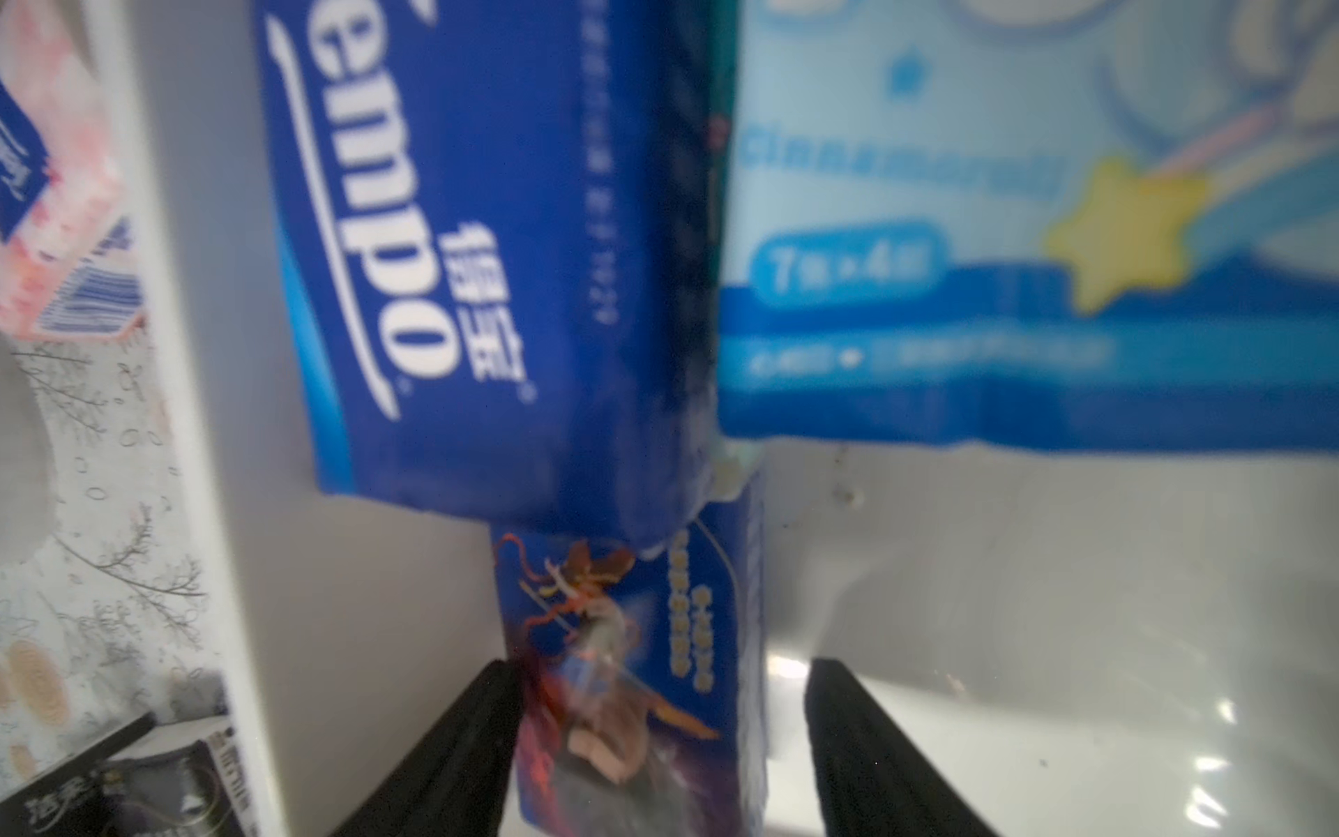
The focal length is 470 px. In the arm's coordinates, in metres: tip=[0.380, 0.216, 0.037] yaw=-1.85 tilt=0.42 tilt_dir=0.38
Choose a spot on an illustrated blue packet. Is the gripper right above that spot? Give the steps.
Illustrated blue packet: at (1034, 216)
Where the gripper would land: (666, 685)
Error right in the image ≈ 0.038 m
Error up in the image ≈ 0.071 m
Image right, in the arm's axes = (cos(yaw), sin(yaw)) = (cos(-1.85), sin(-1.85)) = (-0.276, -0.961)
Image up, in the arm's axes = (-sin(yaw), cos(yaw)) = (0.961, -0.276)
Move = error right × image right + error up × image up = 0.038 × (-0.276, -0.961) + 0.071 × (0.961, -0.276) = (0.058, -0.056) m
Target = tip + move = (0.380, 0.216) + (0.058, -0.056) = (0.438, 0.160) m
Length of the move = √(0.058² + (-0.056)²) = 0.081 m
Lined up (within 0.02 m)? 0.081 ≥ 0.02, so no
